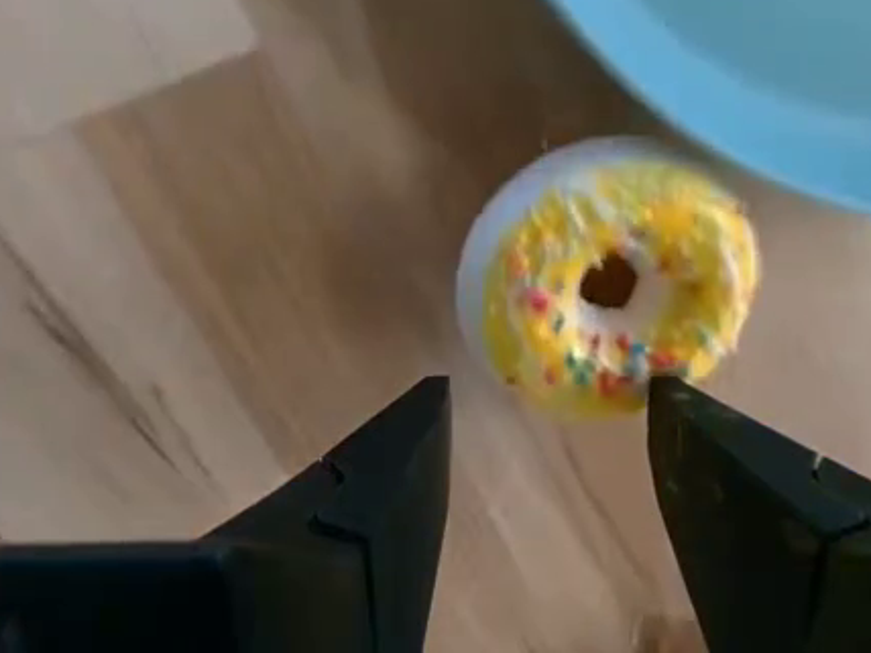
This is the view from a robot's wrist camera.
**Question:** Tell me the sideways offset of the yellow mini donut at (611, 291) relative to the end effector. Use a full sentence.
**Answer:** Measured sideways from the fingers, the position of the yellow mini donut at (611, 291) is 0.9 centimeters to the right.

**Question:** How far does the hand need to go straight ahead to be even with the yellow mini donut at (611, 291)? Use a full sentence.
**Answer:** In the gripper's forward direction, the gap from the tips to the yellow mini donut at (611, 291) measures 0.6 centimeters.

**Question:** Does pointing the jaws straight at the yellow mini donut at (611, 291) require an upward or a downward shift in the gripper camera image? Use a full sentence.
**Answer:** To point straight at the yellow mini donut at (611, 291), the robot's hand shifts in its camera picture up.

